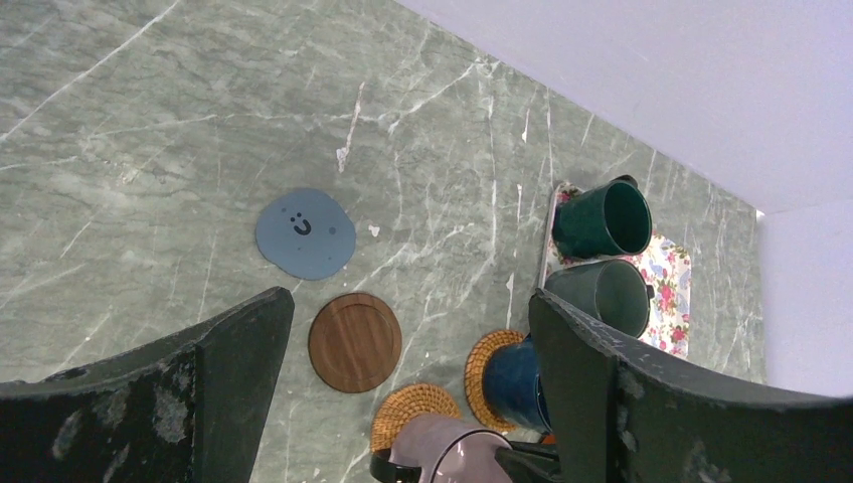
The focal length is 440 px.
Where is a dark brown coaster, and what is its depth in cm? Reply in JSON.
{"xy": [353, 337], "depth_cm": 39.7}
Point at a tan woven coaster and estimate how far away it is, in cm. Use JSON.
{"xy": [418, 399], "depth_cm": 41.9}
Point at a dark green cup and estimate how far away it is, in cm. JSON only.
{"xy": [603, 220], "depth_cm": 47.5}
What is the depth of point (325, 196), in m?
0.410
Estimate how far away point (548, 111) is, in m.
0.593
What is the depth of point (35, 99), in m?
0.315
